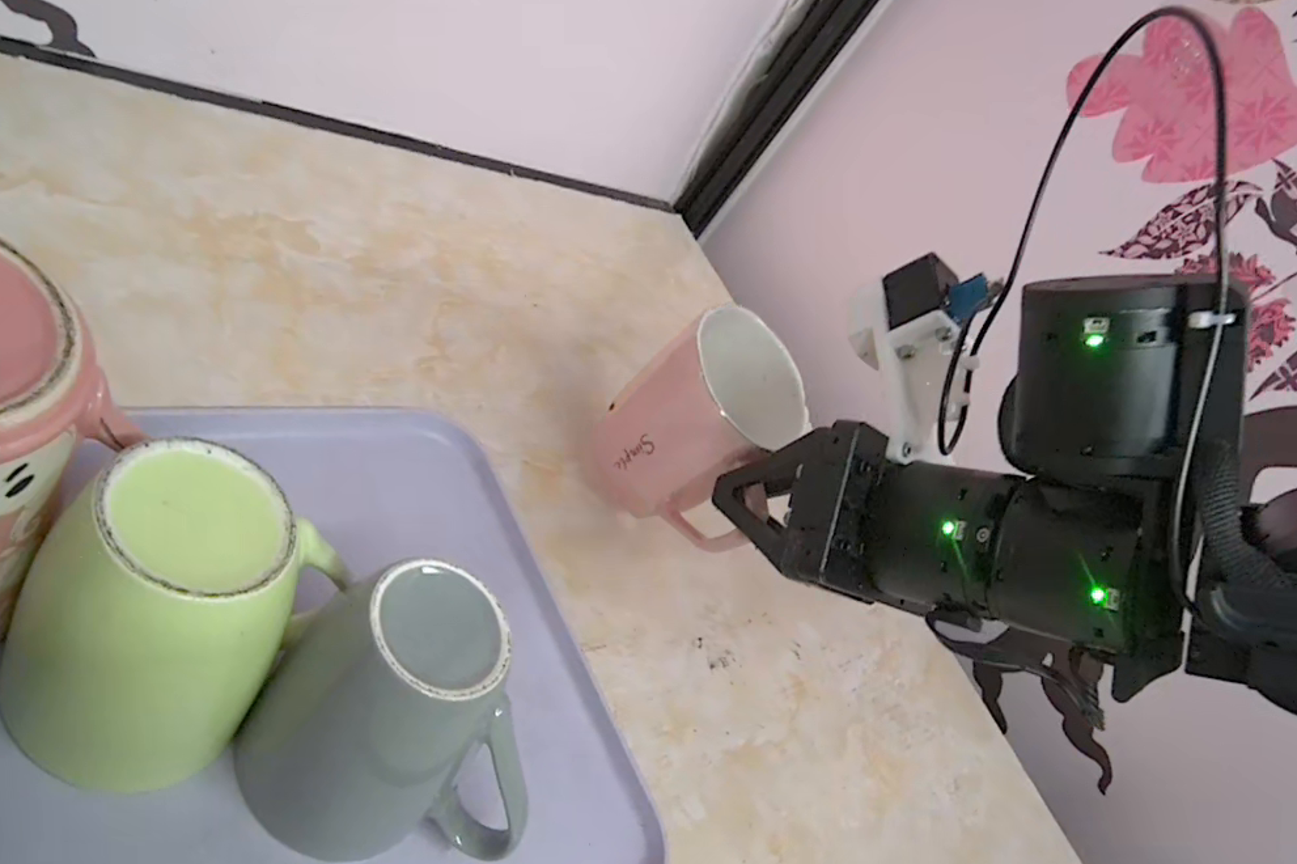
Q1. Scanning upward from the bottom edge of the image, which of the grey mug seen at <384, 697> or the pale pink mug seen at <706, 380> do you hit first?
A1. the grey mug

Q2. With zero at the image's left edge, would a horizontal ruler reading at the pale pink mug seen at <706, 380> exceed one at the light green mug seen at <156, 593>?
A2. yes

Q3. If this image were split down the middle into two tiles, which tile would lack the grey mug seen at <384, 697>, left or right?
A3. right

Q4. Nudging the grey mug seen at <384, 697> so it sits nearer the image's vertical centre line means moving it which way, left or right?
A4. right

Q5. If the light green mug seen at <156, 593> were nudged slightly rightward in the image, would it get farther sideways from the pale pink mug seen at <706, 380>?
A5. no

Q6. Moving straight at a fixed speed, which of the pale pink mug seen at <706, 380> or the light green mug seen at <156, 593> would take the camera fewer seconds to touch?
A6. the light green mug

